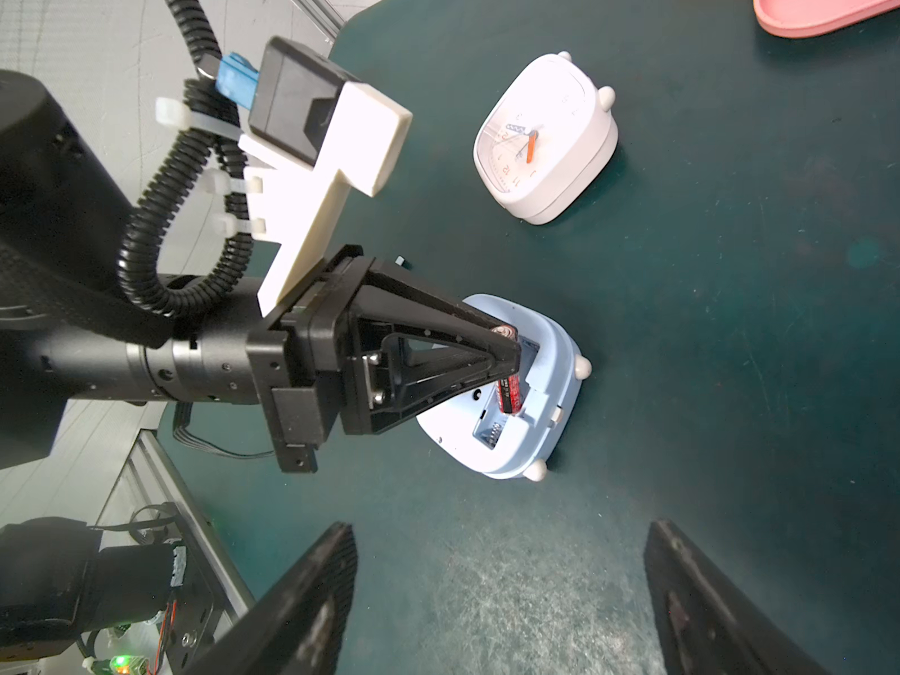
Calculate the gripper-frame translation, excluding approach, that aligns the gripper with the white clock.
Right by 0.038 m, up by 0.081 m

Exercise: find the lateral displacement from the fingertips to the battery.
Right by 0.010 m

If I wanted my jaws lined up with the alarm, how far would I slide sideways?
Right by 0.021 m

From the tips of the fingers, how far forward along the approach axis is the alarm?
Around 0.091 m

